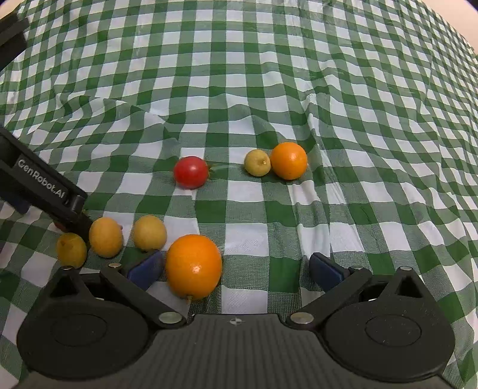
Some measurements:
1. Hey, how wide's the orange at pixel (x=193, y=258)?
~33 millimeters
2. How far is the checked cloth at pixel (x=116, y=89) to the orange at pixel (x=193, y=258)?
~361 millimeters
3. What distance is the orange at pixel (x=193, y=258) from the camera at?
~120 millimeters
